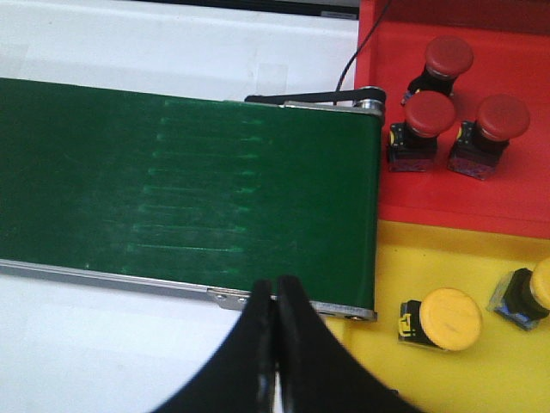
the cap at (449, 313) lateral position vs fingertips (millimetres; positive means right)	106
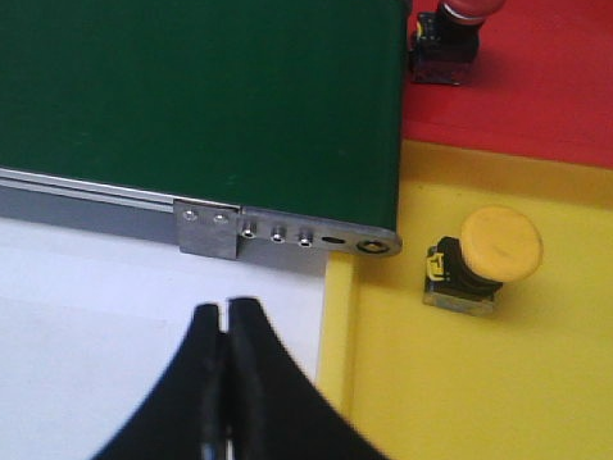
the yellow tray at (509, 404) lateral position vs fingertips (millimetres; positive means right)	147
